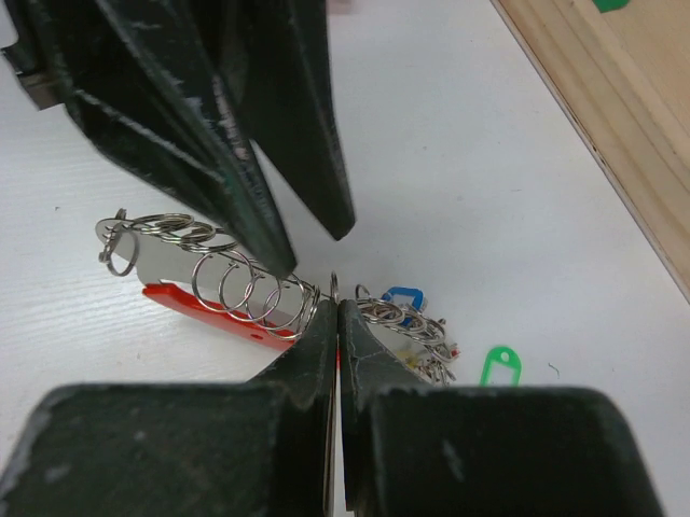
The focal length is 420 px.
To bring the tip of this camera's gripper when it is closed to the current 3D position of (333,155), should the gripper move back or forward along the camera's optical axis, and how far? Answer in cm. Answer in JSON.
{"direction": "back", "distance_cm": 2.0}

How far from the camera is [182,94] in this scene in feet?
0.314

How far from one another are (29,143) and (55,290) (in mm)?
94

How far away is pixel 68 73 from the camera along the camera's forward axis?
11.0 centimetres

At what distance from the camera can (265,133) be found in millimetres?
143

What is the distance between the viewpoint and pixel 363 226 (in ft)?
0.877

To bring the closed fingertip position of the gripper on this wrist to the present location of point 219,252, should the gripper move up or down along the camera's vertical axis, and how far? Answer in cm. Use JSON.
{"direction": "up", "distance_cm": 1.9}

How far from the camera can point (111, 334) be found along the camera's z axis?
0.226 m

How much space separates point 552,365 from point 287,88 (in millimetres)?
231

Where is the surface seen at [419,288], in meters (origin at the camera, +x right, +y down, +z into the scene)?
(0.046, 0.018, 0.261)

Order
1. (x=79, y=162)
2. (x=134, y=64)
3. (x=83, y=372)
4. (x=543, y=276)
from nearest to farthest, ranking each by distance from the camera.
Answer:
1. (x=134, y=64)
2. (x=83, y=372)
3. (x=79, y=162)
4. (x=543, y=276)

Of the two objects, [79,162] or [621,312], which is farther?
[621,312]

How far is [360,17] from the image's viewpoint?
1.039 ft

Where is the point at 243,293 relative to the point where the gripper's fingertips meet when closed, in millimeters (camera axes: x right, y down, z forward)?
(-37, -4, 12)

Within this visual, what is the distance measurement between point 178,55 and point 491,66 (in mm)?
294

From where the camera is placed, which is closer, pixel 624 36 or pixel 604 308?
pixel 604 308

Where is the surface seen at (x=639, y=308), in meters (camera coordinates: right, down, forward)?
(0.199, 0.033, 0.281)

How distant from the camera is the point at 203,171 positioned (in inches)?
4.73

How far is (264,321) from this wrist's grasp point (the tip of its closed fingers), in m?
0.037

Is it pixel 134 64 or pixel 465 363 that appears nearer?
pixel 134 64

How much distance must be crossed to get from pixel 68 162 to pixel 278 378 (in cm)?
24.3

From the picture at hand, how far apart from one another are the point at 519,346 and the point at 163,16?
249mm

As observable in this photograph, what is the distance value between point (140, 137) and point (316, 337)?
0.086 meters

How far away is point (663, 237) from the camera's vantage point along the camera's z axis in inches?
11.32

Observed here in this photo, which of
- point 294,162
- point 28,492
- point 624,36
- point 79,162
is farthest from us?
point 624,36

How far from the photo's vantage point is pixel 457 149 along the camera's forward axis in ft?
0.970

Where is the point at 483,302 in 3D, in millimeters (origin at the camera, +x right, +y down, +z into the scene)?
(87, 27, 265)
